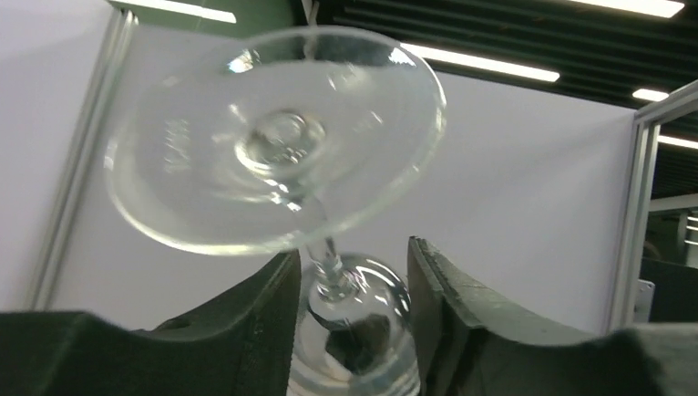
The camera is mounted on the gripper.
The real-world distance between pixel <240, 5> and pixel <179, 345> is approximately 99.5 inches.
Pixel <672, 192> has a depth from the camera of 150.8 inches.
The depth at pixel <573, 158> is 27.5 inches.
The distance between the lens and pixel <179, 345> is 1.8 inches.
Straight-line distance, pixel <659, 39> to pixel <8, 231>: 108.7 inches.
